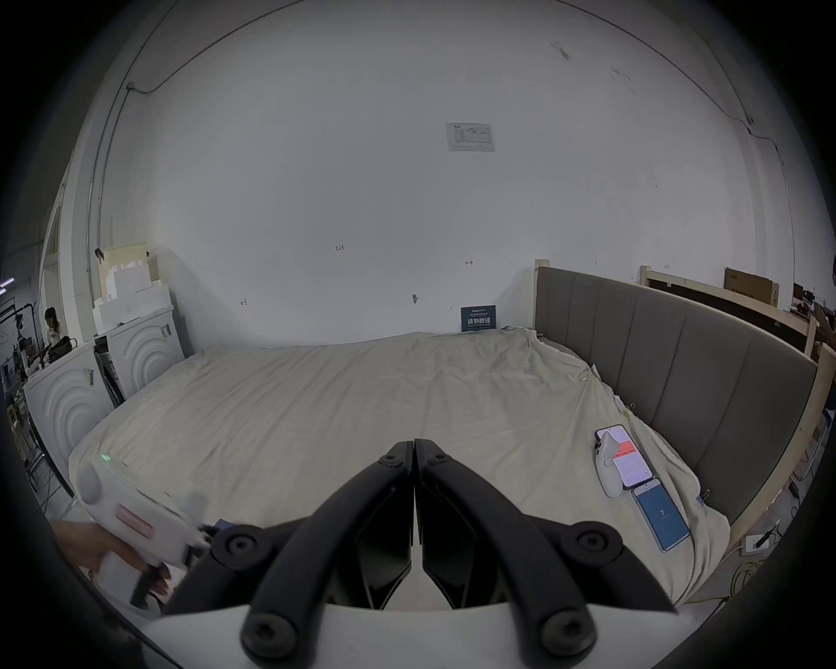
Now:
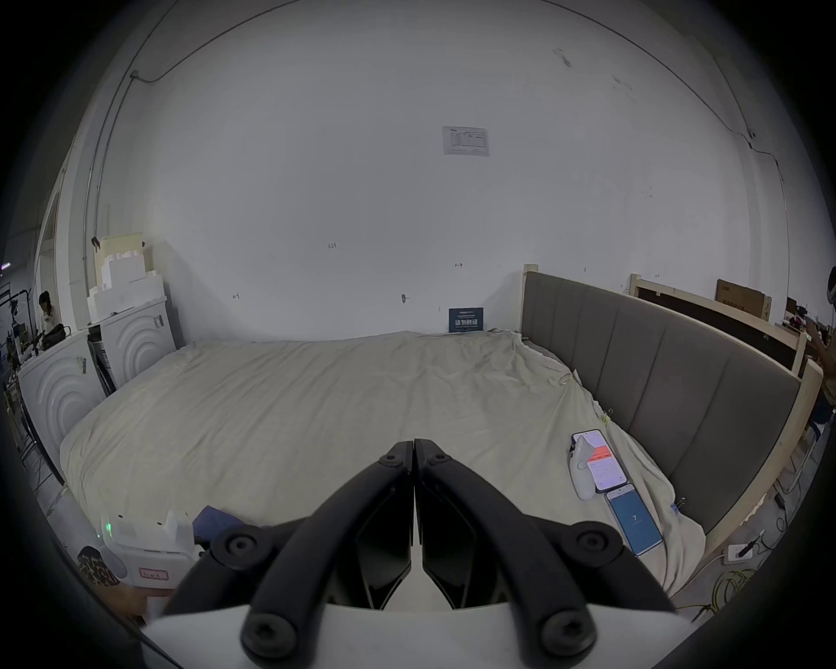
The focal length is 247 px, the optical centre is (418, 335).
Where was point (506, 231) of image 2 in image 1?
[515, 227]
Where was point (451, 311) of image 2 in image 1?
[463, 310]
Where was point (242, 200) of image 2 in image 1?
[246, 205]
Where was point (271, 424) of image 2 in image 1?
[285, 431]
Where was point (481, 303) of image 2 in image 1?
[493, 301]
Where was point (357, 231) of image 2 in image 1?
[365, 232]
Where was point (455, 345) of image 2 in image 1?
[469, 344]
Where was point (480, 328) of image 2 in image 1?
[493, 326]
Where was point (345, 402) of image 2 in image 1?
[360, 406]
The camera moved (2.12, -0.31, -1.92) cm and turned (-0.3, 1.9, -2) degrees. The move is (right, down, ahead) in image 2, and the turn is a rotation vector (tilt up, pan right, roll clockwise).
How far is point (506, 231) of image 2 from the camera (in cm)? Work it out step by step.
Same point in image 1: (515, 227)
Lens distortion: too large to triangulate
Depth: about 110.8 cm
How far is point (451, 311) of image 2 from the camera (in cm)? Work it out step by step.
Same point in image 1: (463, 310)
Lens distortion: small
Corrected for the turn = (463, 310) rotated by (0.3, -1.9, 2) degrees = (455, 310)
Disparity in x = 455 - 451 = 4 px, too small to triangulate
Depth: about 123.6 cm
